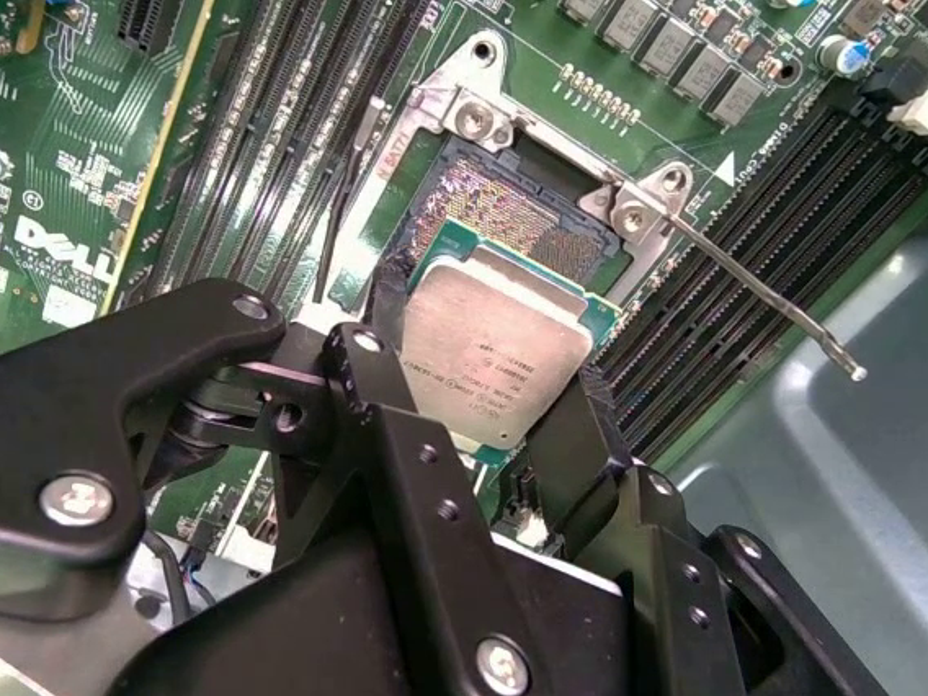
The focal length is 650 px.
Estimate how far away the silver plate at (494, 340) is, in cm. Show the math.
Actual span ≈ 4.1 cm
Edges: (407, 304), (562, 389)
Apparent span = √((562 − 407)² + (389 − 304)²) = 177 px
Depth = focal length × actual span / apparent span = 650 × 4.1 / 177 = 15.1 cm
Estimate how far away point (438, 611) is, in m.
0.07
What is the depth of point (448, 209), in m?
0.16
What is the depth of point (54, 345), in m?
0.08
